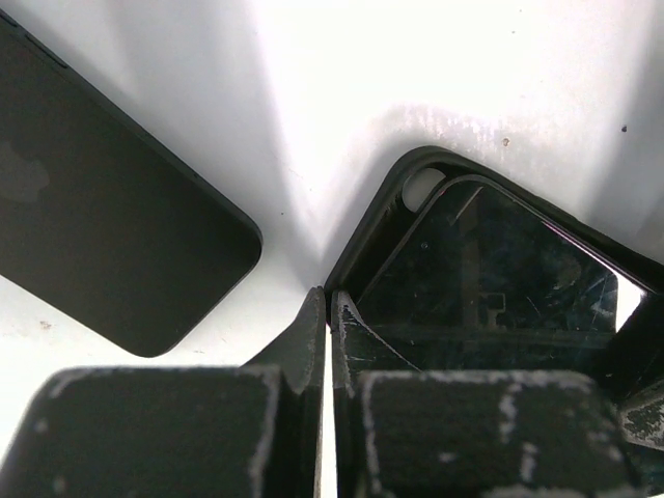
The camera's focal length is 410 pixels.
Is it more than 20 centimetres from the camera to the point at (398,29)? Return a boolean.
False
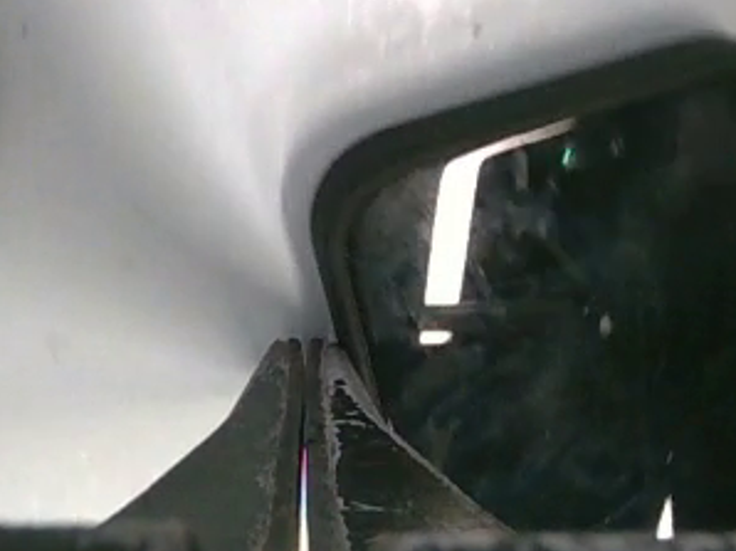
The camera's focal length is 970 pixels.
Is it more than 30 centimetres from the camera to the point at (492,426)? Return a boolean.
False
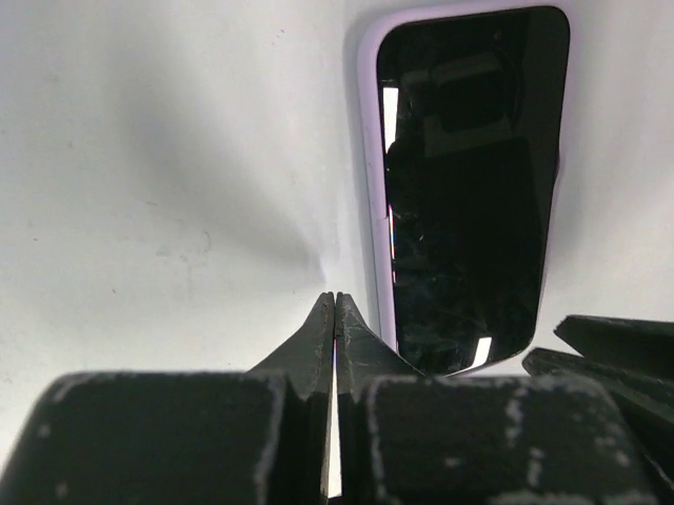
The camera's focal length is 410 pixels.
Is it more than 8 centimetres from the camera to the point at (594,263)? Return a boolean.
True
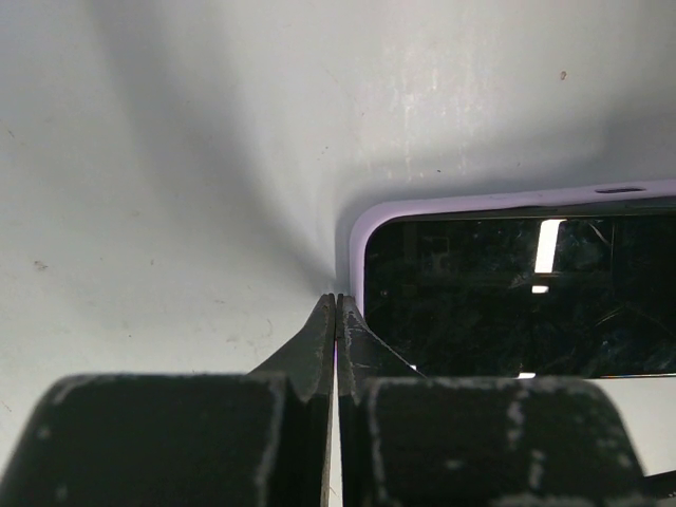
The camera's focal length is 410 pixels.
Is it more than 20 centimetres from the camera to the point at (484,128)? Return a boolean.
False
